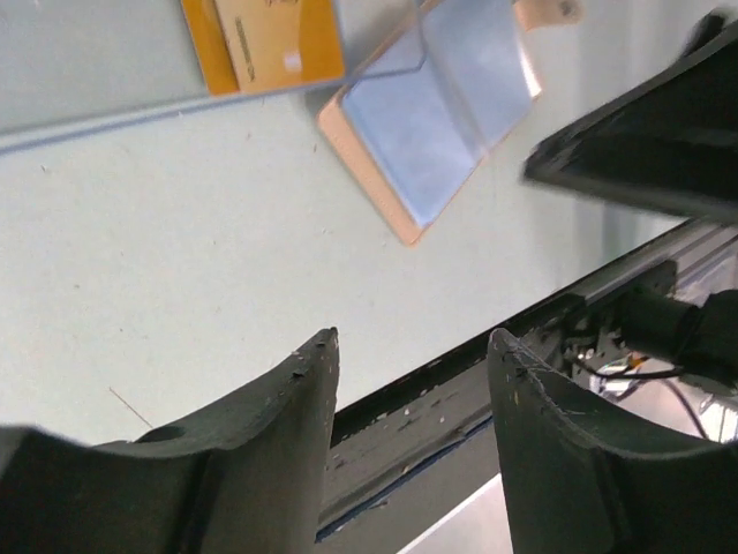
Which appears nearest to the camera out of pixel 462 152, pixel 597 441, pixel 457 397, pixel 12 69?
pixel 597 441

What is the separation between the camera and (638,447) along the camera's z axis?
0.060 metres

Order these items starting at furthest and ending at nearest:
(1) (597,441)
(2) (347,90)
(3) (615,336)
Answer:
(3) (615,336)
(2) (347,90)
(1) (597,441)

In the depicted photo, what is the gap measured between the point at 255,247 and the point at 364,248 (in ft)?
0.219

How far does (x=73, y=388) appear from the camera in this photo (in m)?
0.227

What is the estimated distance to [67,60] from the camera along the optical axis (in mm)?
200

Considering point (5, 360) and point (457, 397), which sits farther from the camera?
point (457, 397)

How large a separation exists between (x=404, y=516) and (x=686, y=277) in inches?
17.21

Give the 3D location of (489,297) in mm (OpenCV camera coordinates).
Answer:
(92, 15, 368)

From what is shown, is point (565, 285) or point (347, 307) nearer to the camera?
point (347, 307)

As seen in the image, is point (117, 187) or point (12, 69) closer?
point (12, 69)

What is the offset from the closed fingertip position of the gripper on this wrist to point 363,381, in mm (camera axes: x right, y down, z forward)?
(-16, 47, 170)

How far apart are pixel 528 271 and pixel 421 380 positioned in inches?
4.94

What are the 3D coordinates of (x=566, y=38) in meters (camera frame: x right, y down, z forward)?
(0.146, -0.176, 0.353)

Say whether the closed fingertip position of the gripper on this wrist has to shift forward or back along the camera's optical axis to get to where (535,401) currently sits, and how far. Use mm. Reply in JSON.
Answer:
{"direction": "back", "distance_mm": 61}

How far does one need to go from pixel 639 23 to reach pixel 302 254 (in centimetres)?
35.8

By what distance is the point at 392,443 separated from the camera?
0.343m

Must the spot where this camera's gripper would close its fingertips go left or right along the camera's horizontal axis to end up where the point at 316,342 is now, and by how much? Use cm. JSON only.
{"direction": "left", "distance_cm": 2.7}

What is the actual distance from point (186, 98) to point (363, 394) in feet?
0.644

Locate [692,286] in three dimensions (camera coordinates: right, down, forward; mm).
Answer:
(398, 12, 571)

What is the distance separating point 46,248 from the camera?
0.210m

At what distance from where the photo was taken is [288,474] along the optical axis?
91 mm

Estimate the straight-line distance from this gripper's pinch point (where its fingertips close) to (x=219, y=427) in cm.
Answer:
7.8

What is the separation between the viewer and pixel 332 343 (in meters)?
0.141

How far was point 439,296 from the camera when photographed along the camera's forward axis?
13.35 inches

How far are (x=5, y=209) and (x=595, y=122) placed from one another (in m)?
0.224

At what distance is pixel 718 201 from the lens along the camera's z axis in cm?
16.0
